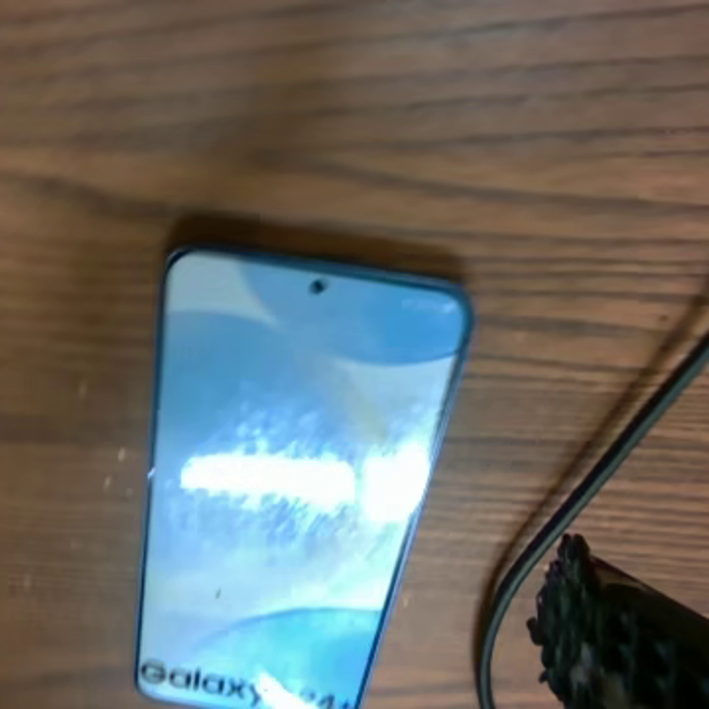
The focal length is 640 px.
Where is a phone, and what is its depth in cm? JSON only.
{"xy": [310, 345], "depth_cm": 15.8}
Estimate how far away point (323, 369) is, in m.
0.159
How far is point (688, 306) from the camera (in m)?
0.154
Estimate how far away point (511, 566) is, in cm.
19.0
